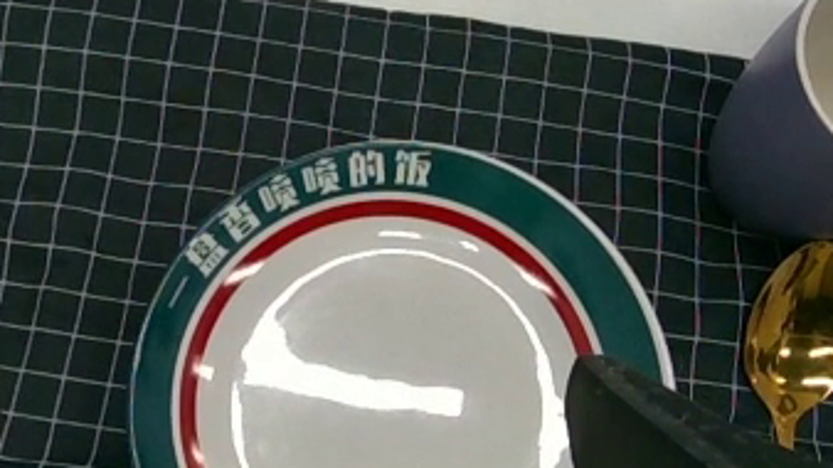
**Question:** I need the image direction: is the gold spoon at column 807, row 309 up or down from the cloth at column 107, row 104 in this shot?
**Answer:** down

**Question:** Imagine someone sliding the cloth at column 107, row 104 over to the gold spoon at column 807, row 309. Right or left, in the image?
**Answer:** right

**Question:** Is the gold spoon at column 807, row 309 on the right-hand or left-hand side of the plate at column 363, row 338 in this picture?
**Answer:** right

